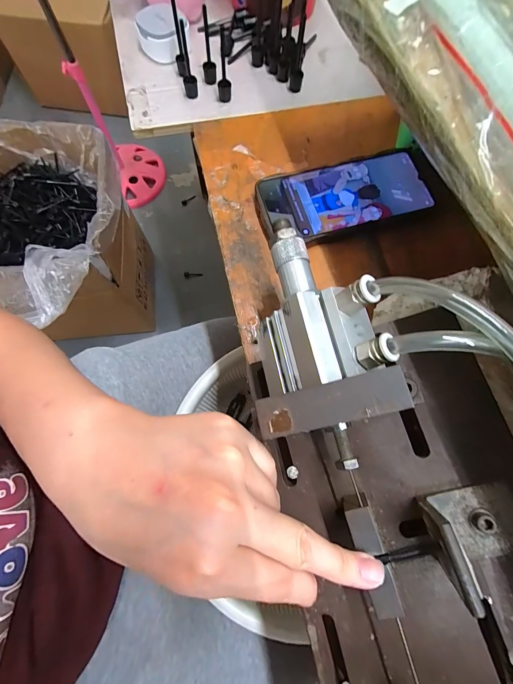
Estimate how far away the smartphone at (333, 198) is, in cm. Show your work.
Edges: (258, 216), (423, 181)
Actual size across the view ≈ 16.1 cm
Apparent size = √((423 - 258)² + (216 - 181)²) = 169 px
Focal length ≈ 300 px
Distance from the camera = focal length · actual size / apparent size = 300 · 16.1 / 169 = 28.6 cm
